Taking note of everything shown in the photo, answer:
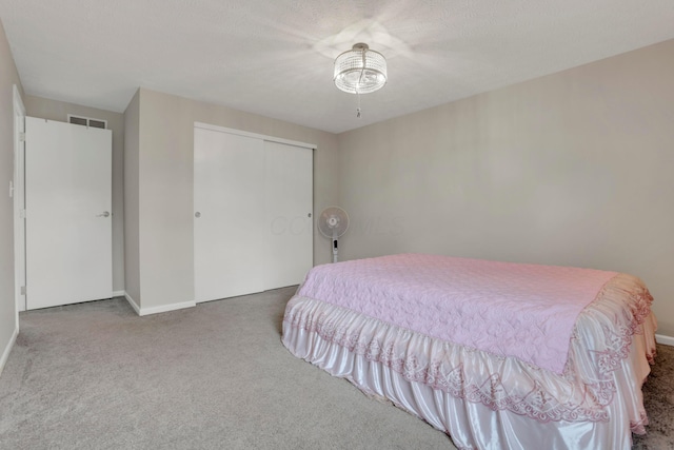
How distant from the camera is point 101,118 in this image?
3.79 meters

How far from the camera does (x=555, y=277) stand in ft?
6.61

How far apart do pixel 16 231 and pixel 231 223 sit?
1861mm

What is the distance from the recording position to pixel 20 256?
3232 mm

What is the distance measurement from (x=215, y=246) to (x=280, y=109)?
5.66ft

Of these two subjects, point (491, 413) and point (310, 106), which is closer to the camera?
point (491, 413)

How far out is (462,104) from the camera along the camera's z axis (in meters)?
3.42

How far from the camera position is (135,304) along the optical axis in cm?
335

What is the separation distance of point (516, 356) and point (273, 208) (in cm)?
339

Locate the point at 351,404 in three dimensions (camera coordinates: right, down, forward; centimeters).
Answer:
(7, 94, 172)

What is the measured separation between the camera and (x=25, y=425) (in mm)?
1521

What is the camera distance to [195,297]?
3.57 meters

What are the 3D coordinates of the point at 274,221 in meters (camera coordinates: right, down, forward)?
(-0.82, -0.04, 4.29)

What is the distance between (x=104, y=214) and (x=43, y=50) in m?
1.81

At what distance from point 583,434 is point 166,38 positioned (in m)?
3.09

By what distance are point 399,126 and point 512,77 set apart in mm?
1370

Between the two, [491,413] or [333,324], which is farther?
[333,324]

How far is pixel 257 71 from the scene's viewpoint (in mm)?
2766

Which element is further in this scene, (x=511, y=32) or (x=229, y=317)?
(x=229, y=317)

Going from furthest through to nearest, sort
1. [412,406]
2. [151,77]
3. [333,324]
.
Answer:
[151,77]
[333,324]
[412,406]

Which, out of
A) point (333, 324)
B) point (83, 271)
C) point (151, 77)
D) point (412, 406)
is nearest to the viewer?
point (412, 406)

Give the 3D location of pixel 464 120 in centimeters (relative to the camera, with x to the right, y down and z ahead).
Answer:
(133, -108, 341)

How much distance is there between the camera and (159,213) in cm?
326
